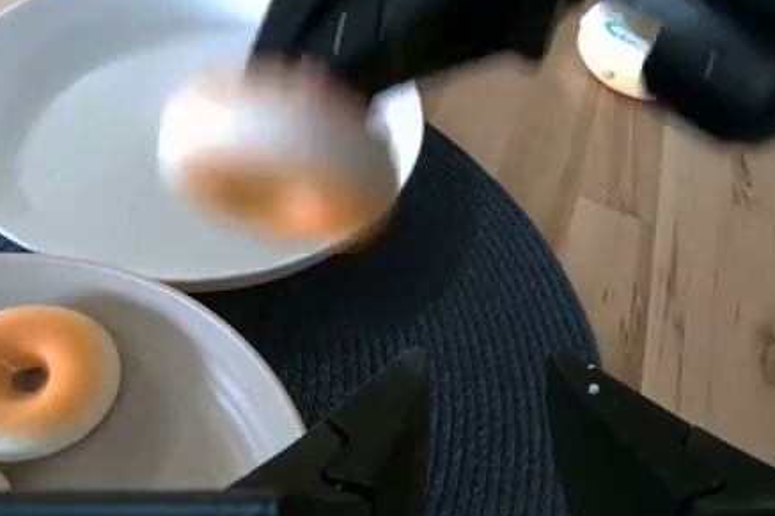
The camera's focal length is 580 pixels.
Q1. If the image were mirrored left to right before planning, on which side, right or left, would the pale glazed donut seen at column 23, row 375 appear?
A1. right

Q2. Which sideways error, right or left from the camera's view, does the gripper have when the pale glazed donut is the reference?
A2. right

